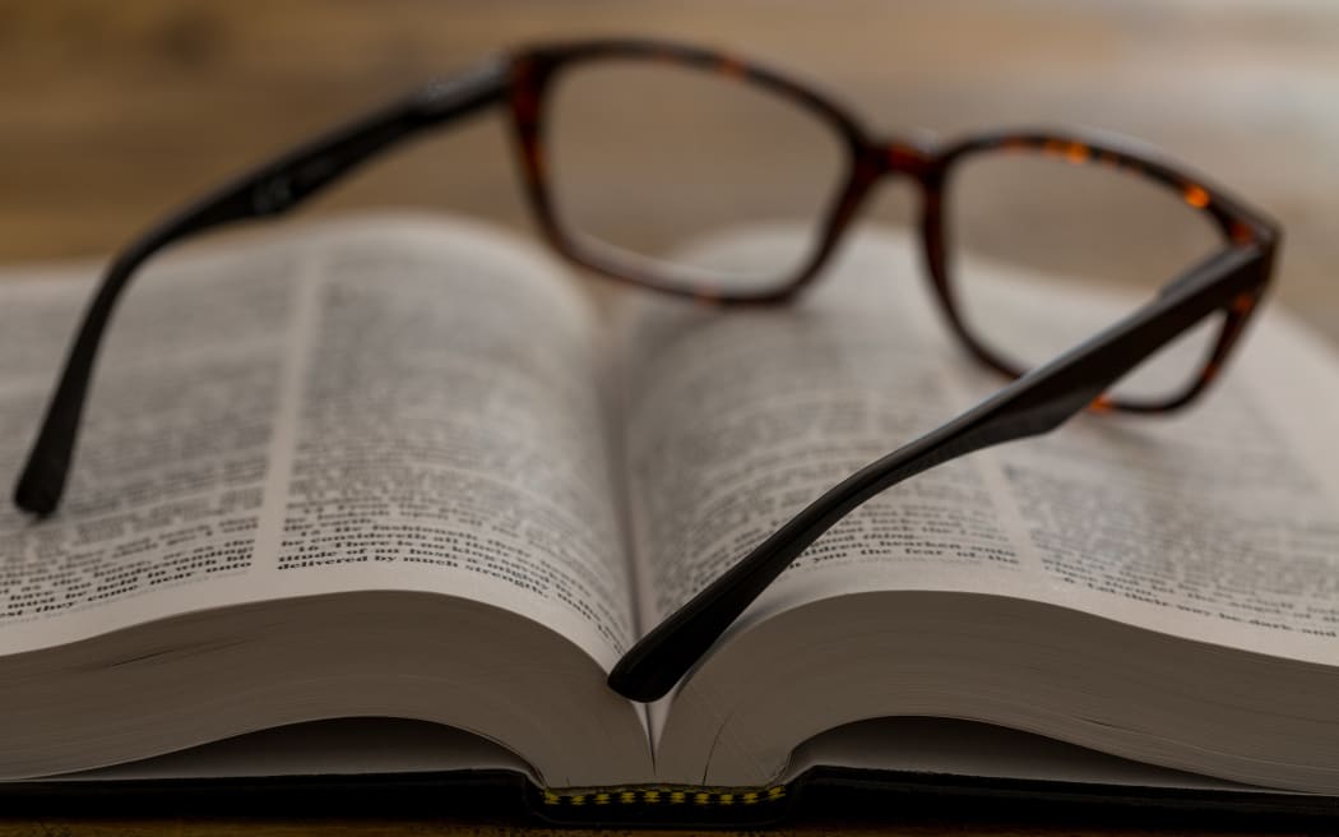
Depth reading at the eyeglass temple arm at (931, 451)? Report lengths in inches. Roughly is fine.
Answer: 11 inches
